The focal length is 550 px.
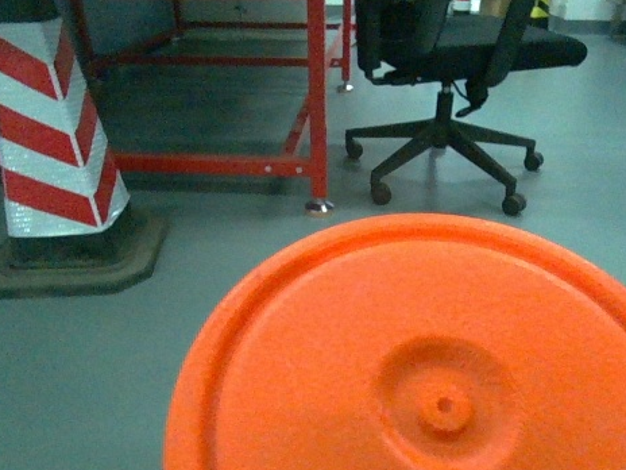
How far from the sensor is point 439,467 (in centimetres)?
6.8

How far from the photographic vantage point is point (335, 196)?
1.595 m

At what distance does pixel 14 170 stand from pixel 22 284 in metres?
0.235

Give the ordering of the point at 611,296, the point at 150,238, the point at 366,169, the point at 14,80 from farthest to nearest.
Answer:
1. the point at 366,169
2. the point at 150,238
3. the point at 14,80
4. the point at 611,296

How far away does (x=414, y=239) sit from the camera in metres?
0.077

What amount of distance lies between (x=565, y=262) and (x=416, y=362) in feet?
0.083

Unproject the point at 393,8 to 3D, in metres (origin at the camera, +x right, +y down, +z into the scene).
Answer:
(0.209, -0.588, 1.438)

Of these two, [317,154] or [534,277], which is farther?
[317,154]

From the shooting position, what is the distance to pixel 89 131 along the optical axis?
3.915 feet

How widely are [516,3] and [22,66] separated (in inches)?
42.40

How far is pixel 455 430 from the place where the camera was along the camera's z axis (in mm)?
68

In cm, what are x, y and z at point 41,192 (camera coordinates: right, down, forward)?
(-56.0, -8.6, 115.7)

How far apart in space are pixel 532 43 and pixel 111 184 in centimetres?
108.6

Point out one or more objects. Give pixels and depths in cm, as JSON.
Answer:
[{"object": "orange disc", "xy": [451, 416], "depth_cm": 6.8}]

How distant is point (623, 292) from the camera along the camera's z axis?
0.236 ft

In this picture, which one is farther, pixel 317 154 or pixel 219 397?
pixel 317 154

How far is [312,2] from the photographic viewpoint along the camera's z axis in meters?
1.249

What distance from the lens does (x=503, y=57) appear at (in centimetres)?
132.0
